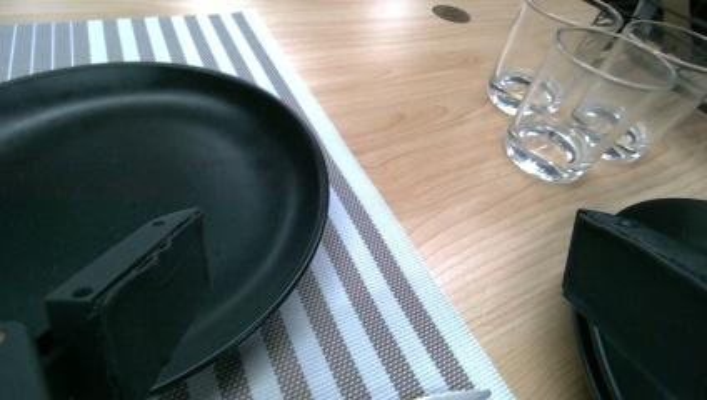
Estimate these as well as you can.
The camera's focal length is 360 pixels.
Prompt: What's the camera's distance to the plate at (x=125, y=167)?
Response: 20.7 centimeters

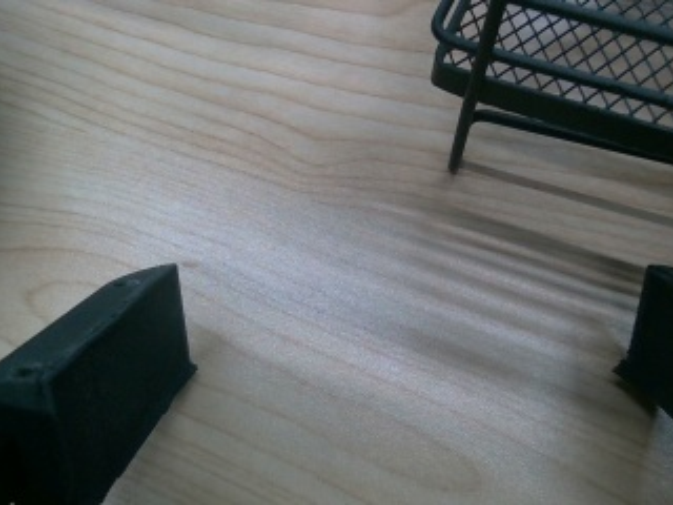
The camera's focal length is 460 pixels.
Prompt: What's the camera's distance to point (x=358, y=123)?
Response: 12.5 centimeters

